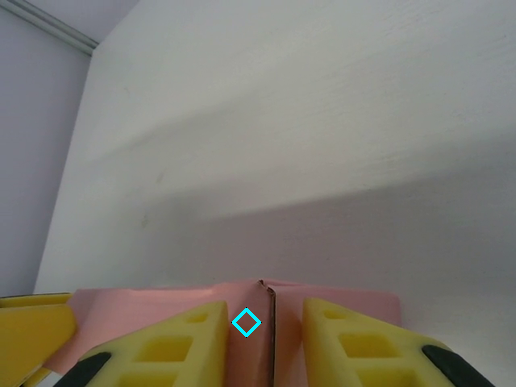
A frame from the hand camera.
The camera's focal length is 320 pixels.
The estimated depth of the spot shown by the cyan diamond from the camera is 8.5 cm.
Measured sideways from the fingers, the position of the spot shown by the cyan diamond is 0.5 cm left.
